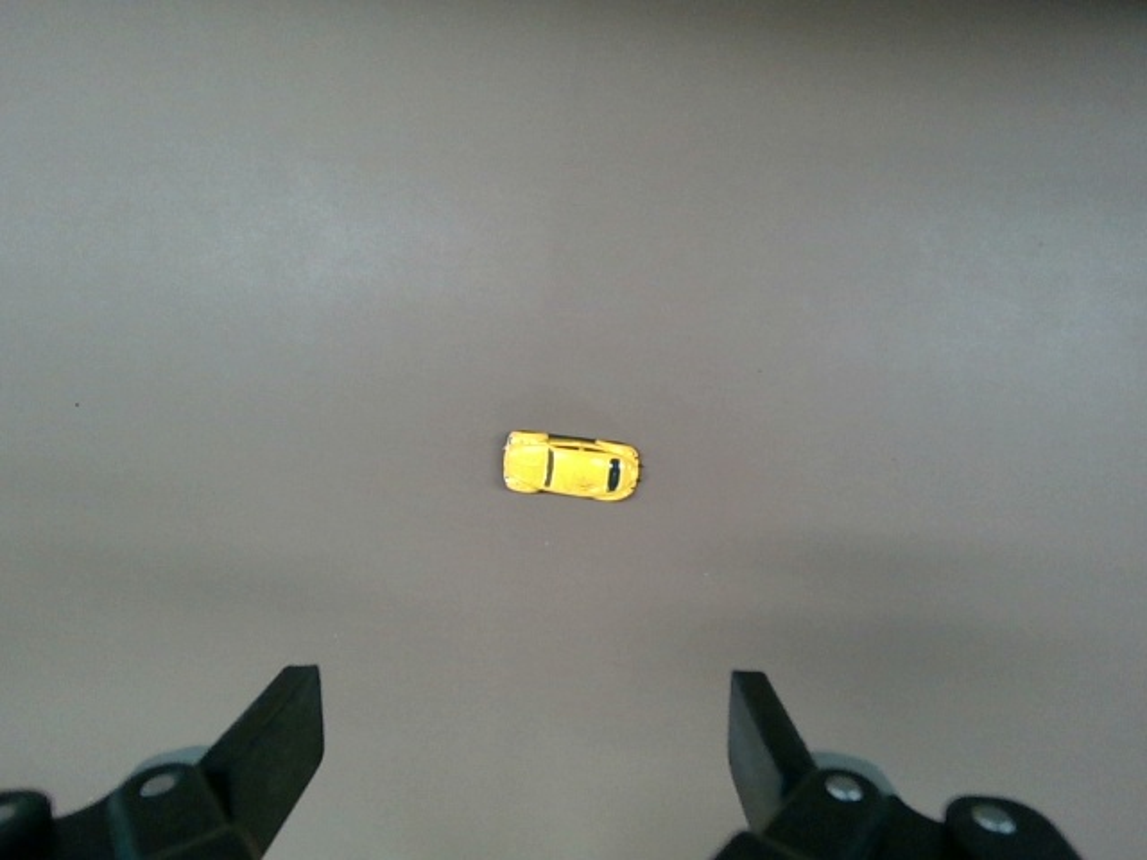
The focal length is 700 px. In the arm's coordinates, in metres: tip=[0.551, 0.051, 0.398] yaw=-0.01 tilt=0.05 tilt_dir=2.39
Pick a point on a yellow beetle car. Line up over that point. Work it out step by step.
Yellow beetle car: pixel (599, 470)
Spot straight below the gripper: (577, 473)
Error right in the image: about 0.016 m
Error up in the image: about 0.002 m
Image right, in the arm's axes = (cos(yaw), sin(yaw)) = (cos(-0.01), sin(-0.01)) = (1.000, -0.010)
Image up, in the arm's axes = (-sin(yaw), cos(yaw)) = (0.010, 1.000)
Move = error right * image right + error up * image up = 0.016 * (1.000, -0.010) + 0.002 * (0.010, 1.000) = (0.016, 0.002) m
Target = tip + move = (0.551, 0.051) + (0.016, 0.002) = (0.567, 0.053) m
Distance to move = sqrt(0.016^2 + 0.002^2) = 0.016 m
Lined up before moving (within 0.02 m)? 0.016 < 0.02, so yes
